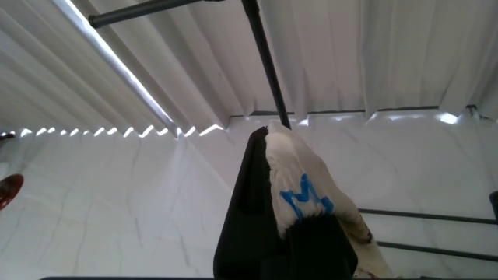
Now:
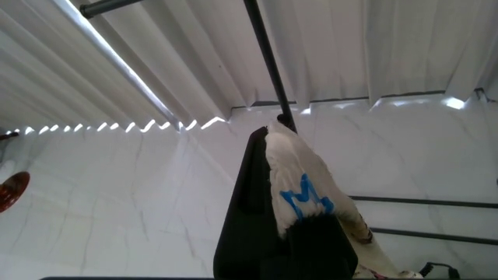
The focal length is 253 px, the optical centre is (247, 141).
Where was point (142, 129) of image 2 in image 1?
[140, 134]
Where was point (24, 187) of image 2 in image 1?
[17, 190]
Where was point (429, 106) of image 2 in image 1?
[424, 121]
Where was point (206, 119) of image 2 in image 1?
[205, 126]
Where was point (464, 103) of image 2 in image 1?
[456, 119]
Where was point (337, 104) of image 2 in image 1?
[334, 116]
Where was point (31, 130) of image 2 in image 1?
[27, 132]
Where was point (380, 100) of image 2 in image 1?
[377, 114]
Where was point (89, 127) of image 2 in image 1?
[86, 132]
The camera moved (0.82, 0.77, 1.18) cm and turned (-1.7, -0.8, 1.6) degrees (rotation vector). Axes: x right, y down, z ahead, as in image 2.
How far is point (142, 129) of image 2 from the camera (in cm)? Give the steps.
Match in image 1: (140, 134)
Lens distortion: small
With the camera's turn undone = (140, 134) rotated by (1.7, 0.8, -1.6) degrees = (144, 129)
Disparity in x = 144 - 142 = 2 px, too small to triangulate
Depth ≈ 205.6 cm
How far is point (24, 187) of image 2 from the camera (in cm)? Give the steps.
Match in image 1: (17, 190)
Lens distortion: small
With the camera's turn undone = (17, 190) rotated by (1.7, 0.8, -1.6) degrees = (26, 188)
Disparity in x = 26 - 24 = 2 px, too small to triangulate
Depth ≈ 218.8 cm
